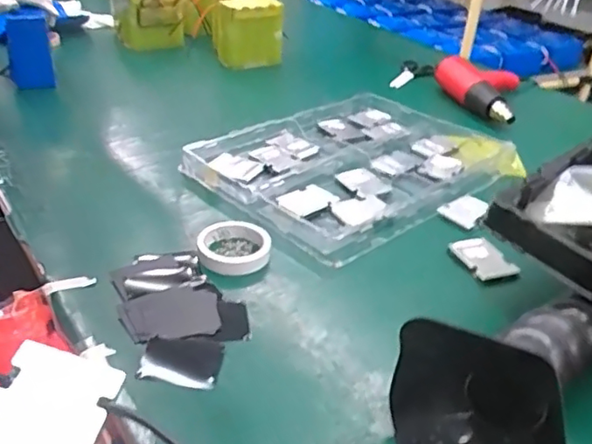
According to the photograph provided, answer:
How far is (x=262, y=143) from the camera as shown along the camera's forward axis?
1.03 m

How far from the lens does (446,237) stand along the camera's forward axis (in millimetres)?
830

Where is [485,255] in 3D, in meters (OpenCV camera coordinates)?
(0.248, 0.044, 0.774)

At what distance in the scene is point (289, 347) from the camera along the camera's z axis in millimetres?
615

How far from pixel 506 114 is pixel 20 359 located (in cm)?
104.7

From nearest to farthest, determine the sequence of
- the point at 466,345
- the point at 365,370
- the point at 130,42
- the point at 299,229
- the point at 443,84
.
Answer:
1. the point at 466,345
2. the point at 365,370
3. the point at 299,229
4. the point at 443,84
5. the point at 130,42

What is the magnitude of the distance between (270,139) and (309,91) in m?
0.79

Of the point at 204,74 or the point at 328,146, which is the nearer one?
the point at 328,146

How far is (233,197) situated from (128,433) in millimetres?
432

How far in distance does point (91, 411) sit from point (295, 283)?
42.0 centimetres

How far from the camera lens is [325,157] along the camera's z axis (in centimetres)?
96.4

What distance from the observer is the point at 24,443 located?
0.29 meters

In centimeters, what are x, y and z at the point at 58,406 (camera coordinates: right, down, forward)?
(-12.5, 9.7, 30.3)

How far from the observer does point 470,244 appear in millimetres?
795

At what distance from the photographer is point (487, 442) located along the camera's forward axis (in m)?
0.51

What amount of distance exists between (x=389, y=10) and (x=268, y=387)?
1.77m

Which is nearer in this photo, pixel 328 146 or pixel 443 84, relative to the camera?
pixel 328 146

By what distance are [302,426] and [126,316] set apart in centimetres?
23.3

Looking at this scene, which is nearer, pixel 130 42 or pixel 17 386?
pixel 17 386

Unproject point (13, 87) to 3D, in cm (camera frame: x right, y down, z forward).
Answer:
(-59.9, -28.5, 123.0)

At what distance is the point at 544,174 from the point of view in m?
0.69

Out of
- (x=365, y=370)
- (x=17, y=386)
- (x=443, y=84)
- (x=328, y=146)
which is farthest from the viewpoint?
(x=443, y=84)

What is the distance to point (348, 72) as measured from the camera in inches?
70.45
